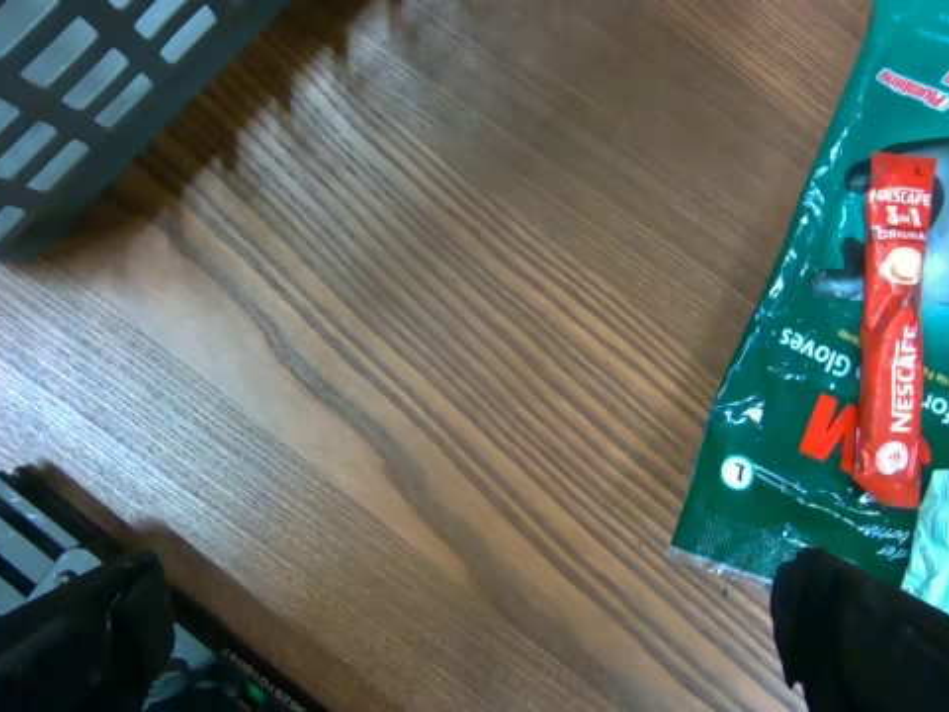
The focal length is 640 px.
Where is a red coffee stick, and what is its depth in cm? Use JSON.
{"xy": [900, 198], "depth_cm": 28.1}
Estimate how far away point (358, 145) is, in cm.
30.2
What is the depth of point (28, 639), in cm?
6.7
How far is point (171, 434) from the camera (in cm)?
29.7
